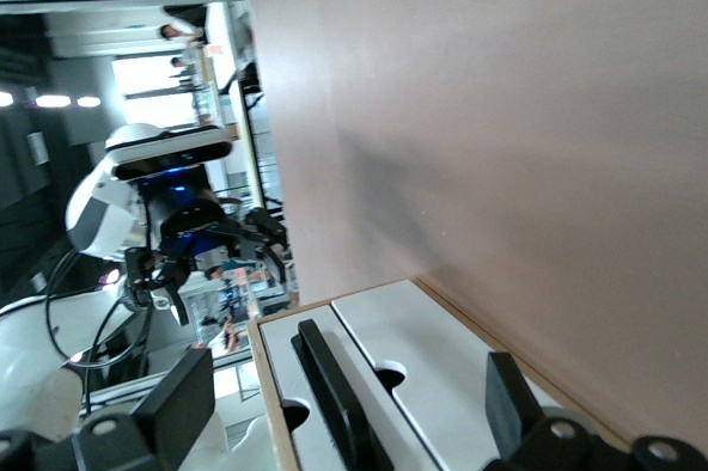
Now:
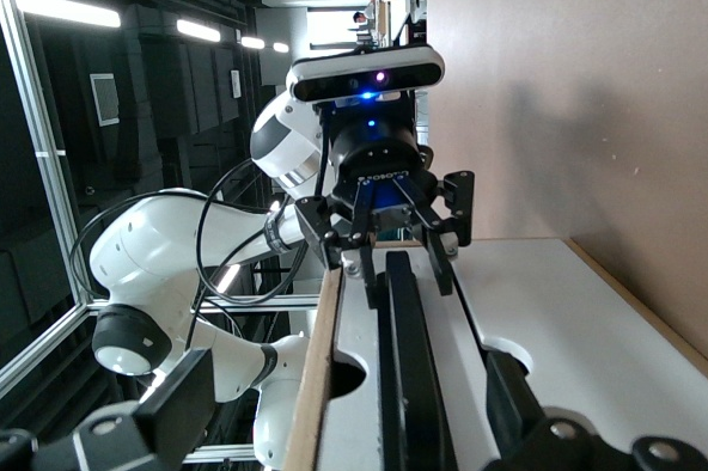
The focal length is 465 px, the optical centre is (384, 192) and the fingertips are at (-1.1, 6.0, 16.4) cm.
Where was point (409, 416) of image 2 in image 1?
[350, 417]
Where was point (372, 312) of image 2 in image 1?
[299, 367]
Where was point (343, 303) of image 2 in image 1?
[275, 366]
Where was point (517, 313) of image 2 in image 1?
[390, 341]
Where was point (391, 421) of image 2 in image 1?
[338, 426]
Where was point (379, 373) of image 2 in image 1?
[318, 405]
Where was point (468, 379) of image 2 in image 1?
[373, 394]
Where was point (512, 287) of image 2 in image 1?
[383, 323]
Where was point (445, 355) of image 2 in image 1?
[356, 381]
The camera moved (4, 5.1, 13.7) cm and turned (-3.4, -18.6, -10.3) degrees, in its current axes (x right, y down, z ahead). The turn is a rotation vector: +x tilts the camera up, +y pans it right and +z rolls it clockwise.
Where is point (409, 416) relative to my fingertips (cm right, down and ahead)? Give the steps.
In image 1: (350, 417)
Lens distortion: small
With the camera's turn undone = (350, 417) rotated by (3.4, 18.6, 10.3) degrees = (464, 391)
Shift in x = 464 - 409 = 55 px
Pixels from centre = 464 - 384 = 80 px
Depth = (focal length * move right - pixels from centre * move ahead) / shift = (465 * 4 - 80 * 13.7) / 55 = (1860 - 1096) / 55 = 764 / 55 = 13.9 cm
Right of the camera = (x - centre x) * depth / focal length = (409 - 384) * 13.9 / 465 = 0.7 cm
Down from the camera = (y - centre y) * depth / focal length = (416 - 192) * 13.9 / 465 = 6.7 cm
Offset = (right, down, depth) - fingertips = (0.7, 6.7, 13.9) - (-1.1, 6.0, 16.4) = (1.8, 0.7, -2.5) cm
Between the fingers? maybe
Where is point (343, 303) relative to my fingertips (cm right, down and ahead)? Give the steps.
In image 1: (275, 366)
Lens distortion: small
With the camera's turn undone = (275, 366) rotated by (3.4, 18.6, 10.3) degrees = (402, 322)
Shift in x = 402 - 343 = 59 px
Pixels from centre = 402 - 384 = 18 px
Depth = (focal length * move right - pixels from centre * move ahead) / shift = (465 * 4 - 18 * 13.7) / 59 = (1860 - 246.6) / 59 = 1613.4 / 59 = 27.3 cm
Right of the camera = (x - centre x) * depth / focal length = (343 - 384) * 27.3 / 465 = -2.4 cm
Down from the camera = (y - centre y) * depth / focal length = (303 - 192) * 27.3 / 465 = 6.5 cm
Offset = (right, down, depth) - fingertips = (-2.4, 6.5, 27.3) - (-1.1, 6.0, 16.4) = (-1.3, 0.5, 10.9) cm
Between the fingers? no
